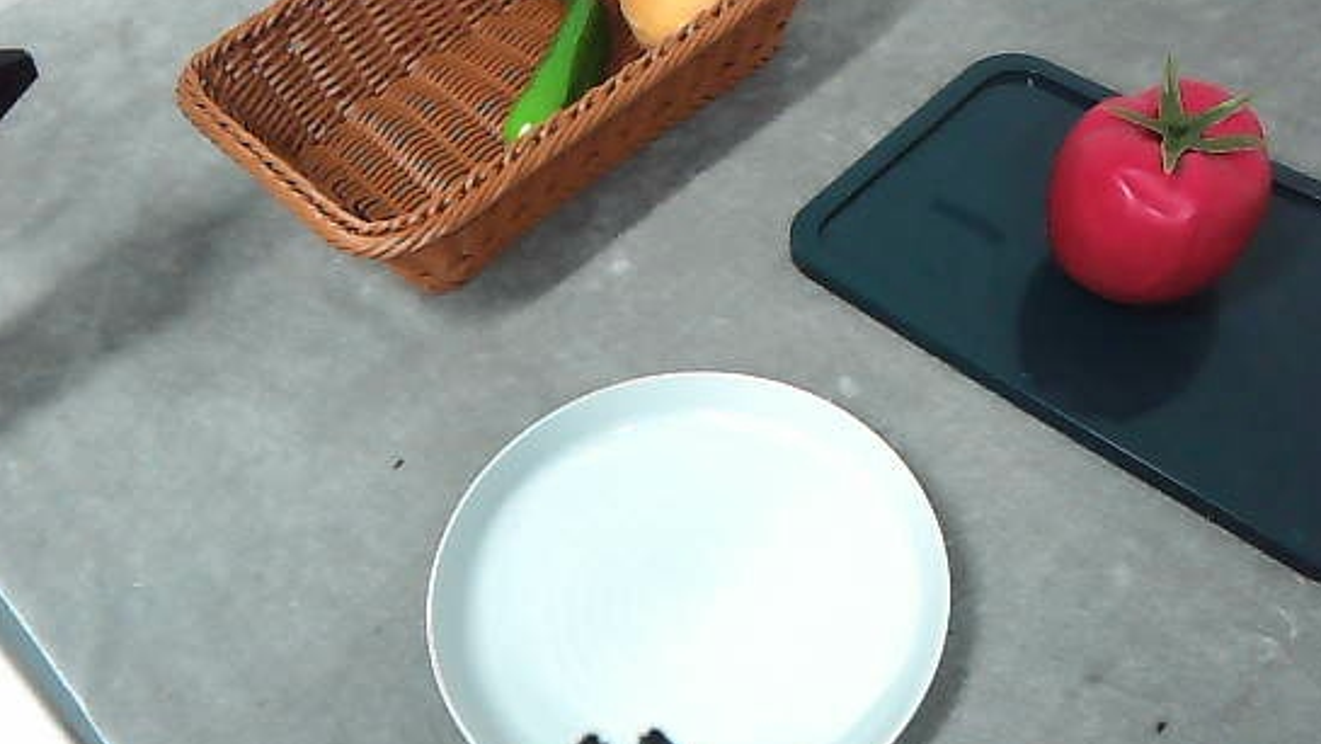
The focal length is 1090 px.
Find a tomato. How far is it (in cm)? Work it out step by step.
Position in the image: (1157, 185)
Edges: (1064, 143), (1250, 237)
Span in the image = sqrt((1250 - 1064)**2 + (237 - 143)**2) = 208 px
Actual span ~ 7.3 cm
Depth = focal length * actual span / span in the image = 1090 * 7.3 / 208 = 38.3 cm
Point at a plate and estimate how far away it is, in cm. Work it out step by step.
Position in the image: (689, 590)
Edges: (428, 616), (949, 587)
Span in the image = sqrt((949 - 428)**2 + (616 - 587)**2) = 522 px
Actual span ~ 18.5 cm
Depth = focal length * actual span / span in the image = 1090 * 18.5 / 522 = 38.6 cm
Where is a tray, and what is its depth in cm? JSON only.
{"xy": [1181, 391], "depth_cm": 41.0}
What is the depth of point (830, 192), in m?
0.49
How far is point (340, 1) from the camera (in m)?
0.56
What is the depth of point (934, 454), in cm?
42.0
